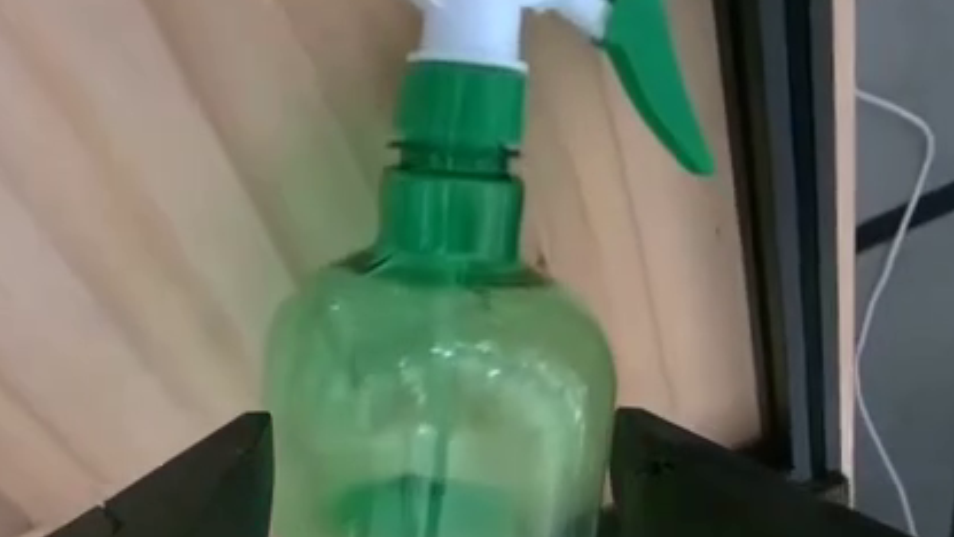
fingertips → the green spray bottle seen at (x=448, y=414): 0.051 m
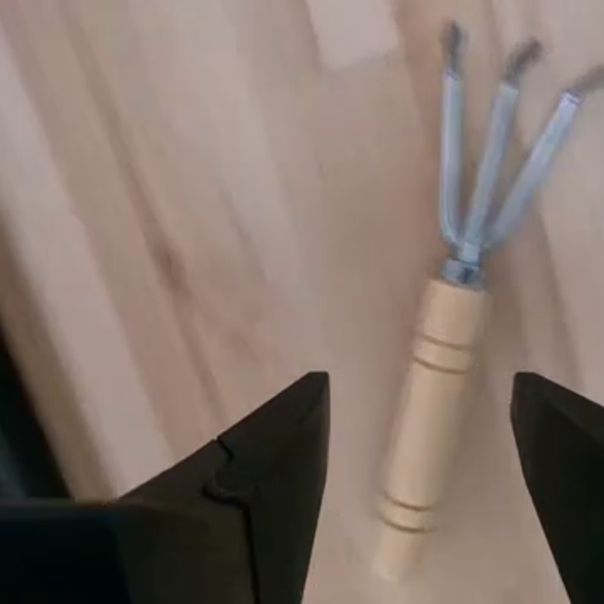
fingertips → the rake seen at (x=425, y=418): 0.054 m
